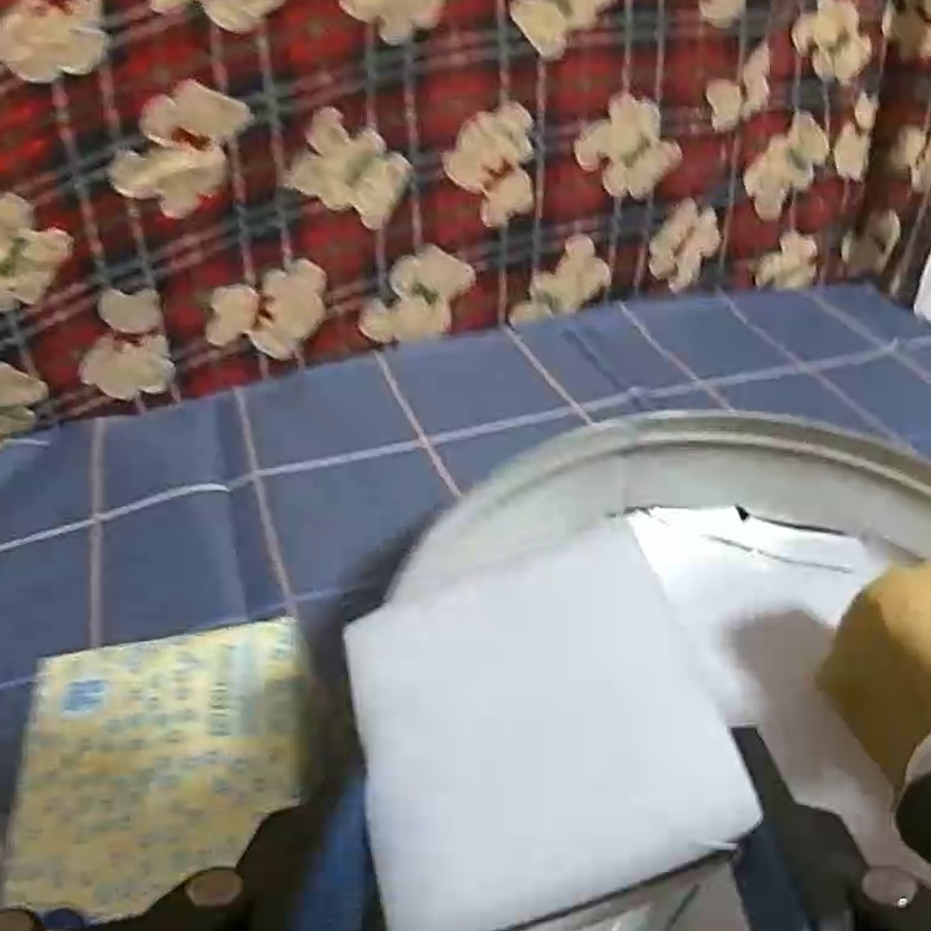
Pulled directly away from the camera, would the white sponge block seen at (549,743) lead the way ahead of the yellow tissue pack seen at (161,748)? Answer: no
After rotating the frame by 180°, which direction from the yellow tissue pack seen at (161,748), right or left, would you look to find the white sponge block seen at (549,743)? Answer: left
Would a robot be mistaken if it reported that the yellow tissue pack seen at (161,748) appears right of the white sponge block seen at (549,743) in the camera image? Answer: yes
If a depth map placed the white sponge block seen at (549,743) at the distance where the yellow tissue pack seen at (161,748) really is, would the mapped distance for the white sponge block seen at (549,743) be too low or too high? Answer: too high
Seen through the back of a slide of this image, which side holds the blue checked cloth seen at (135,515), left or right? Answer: right
